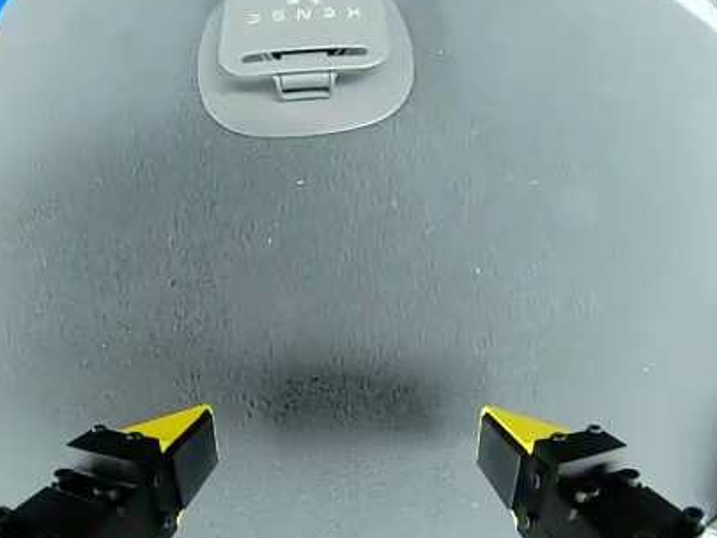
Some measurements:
In camera coordinates, the grey metal phone stand located at (x=305, y=43) has a depth of 0.108 m.
The camera sees the spot at pixel (x=505, y=514) at a depth of 0.121 m.
In this image, the depth of the spot at pixel (x=526, y=333) is roughly 0.126 m.
The estimated depth of the spot at pixel (x=372, y=78) from the camera is 0.127 m.
From the viewpoint of this photo, the spot at pixel (x=611, y=326) is 0.130 m away.
